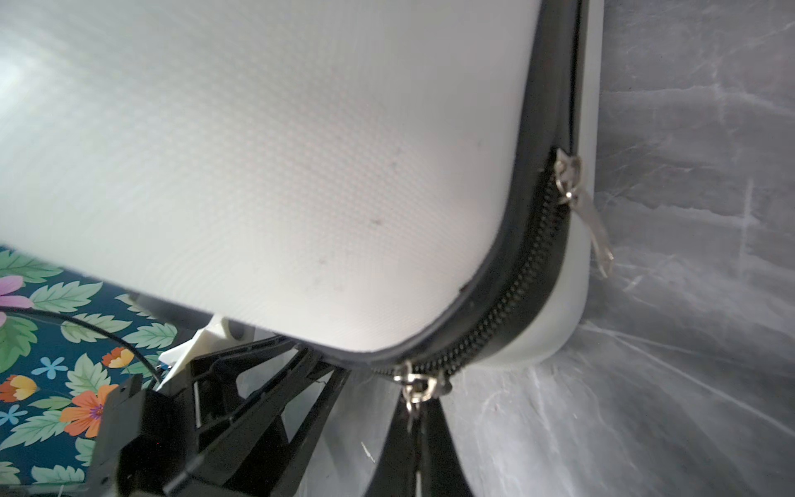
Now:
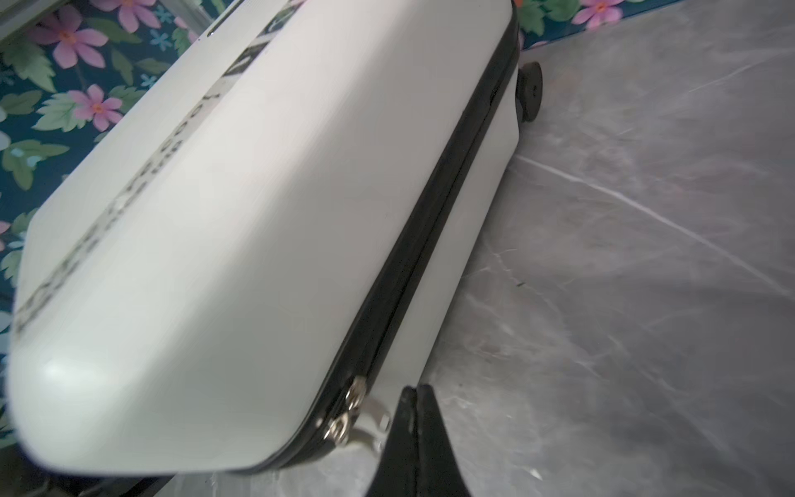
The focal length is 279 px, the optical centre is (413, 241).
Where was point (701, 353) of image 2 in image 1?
out of view
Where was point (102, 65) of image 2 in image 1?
out of view
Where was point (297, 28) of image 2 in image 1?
out of view
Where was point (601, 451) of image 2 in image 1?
out of view
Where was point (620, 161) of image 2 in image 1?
out of view
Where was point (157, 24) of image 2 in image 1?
out of view
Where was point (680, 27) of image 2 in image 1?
out of view
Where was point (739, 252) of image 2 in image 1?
out of view
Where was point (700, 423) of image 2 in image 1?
out of view
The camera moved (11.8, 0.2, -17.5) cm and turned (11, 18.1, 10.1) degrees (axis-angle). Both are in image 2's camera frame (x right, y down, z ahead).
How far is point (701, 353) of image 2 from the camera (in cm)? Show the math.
In image 1: out of view, so can't triangulate
Estimated depth ≈ 17.7 cm
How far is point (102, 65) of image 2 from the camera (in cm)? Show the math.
In image 1: out of view, so can't triangulate
Estimated depth ≈ 51.8 cm
